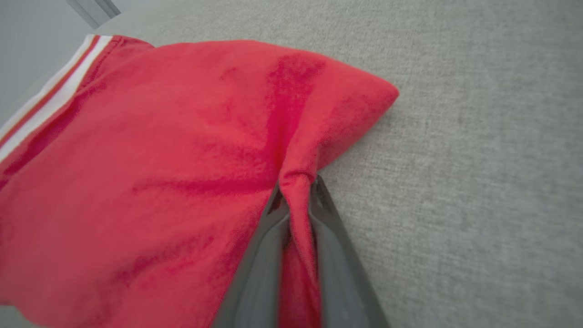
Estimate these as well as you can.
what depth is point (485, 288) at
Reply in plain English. The distance from the camera to point (485, 288) is 0.068m.
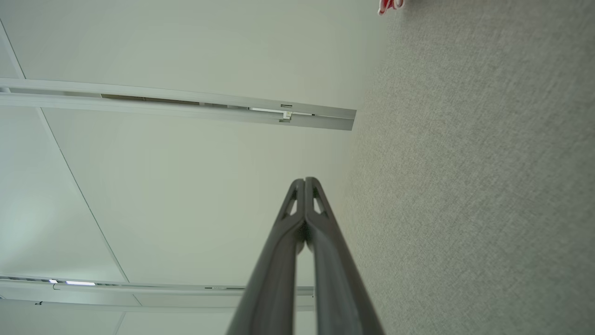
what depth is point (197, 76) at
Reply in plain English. The distance from the camera to point (197, 76) is 0.653m.
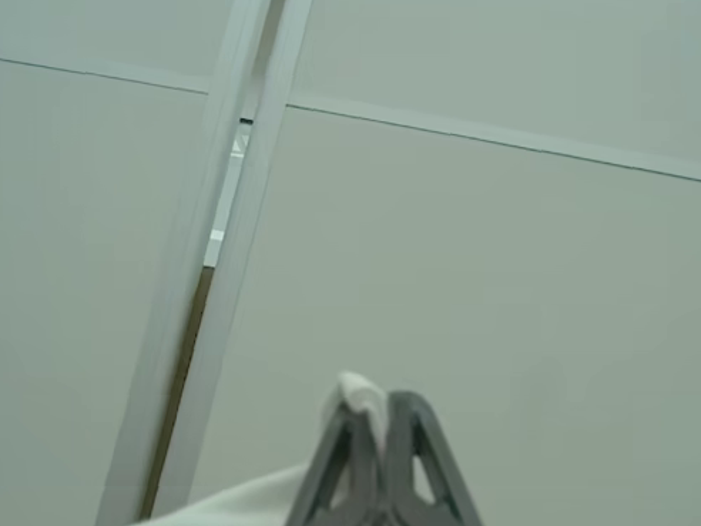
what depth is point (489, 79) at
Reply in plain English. The distance from the camera to point (489, 79) is 0.797m.
